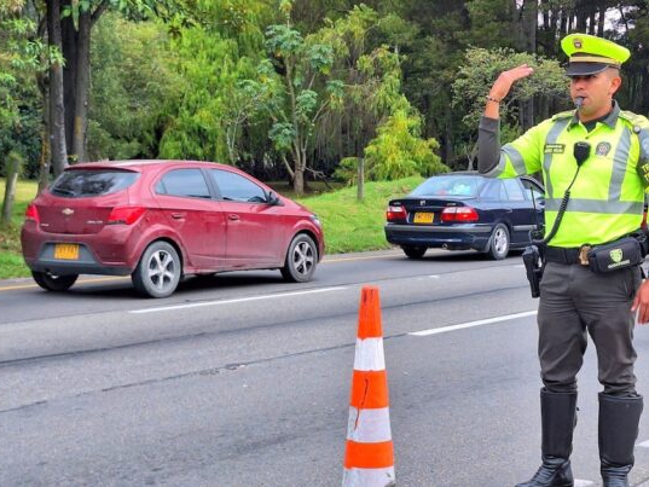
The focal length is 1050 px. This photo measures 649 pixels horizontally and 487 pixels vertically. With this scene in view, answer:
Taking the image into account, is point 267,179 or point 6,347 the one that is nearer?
point 6,347

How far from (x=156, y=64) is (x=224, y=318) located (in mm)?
28687

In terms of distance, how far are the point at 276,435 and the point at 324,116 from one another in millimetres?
35109

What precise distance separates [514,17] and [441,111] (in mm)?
6281

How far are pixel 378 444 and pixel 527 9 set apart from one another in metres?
41.4

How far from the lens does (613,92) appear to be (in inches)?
179

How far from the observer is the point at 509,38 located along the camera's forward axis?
43676mm

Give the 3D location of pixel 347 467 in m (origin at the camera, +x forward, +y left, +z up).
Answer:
(4.09, -0.09, -0.87)

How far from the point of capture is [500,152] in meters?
4.77

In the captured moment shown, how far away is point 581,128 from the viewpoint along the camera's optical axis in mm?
4622

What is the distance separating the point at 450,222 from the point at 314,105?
2314 cm

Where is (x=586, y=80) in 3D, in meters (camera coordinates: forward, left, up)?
(4.53, -1.13, 0.71)

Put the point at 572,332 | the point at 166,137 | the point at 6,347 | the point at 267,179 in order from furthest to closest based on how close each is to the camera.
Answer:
the point at 267,179
the point at 166,137
the point at 6,347
the point at 572,332

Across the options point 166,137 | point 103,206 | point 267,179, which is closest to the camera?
point 103,206

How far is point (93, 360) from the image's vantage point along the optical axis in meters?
8.12

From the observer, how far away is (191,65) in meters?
39.6

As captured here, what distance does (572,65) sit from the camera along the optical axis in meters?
4.59

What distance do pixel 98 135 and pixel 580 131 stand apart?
34270 mm

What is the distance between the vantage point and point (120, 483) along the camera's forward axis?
4.97 metres

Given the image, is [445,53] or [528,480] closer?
[528,480]

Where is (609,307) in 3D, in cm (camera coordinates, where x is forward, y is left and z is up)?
(448, -122, -27)

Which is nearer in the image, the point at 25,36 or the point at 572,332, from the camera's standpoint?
the point at 572,332

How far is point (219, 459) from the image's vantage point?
17.7 ft
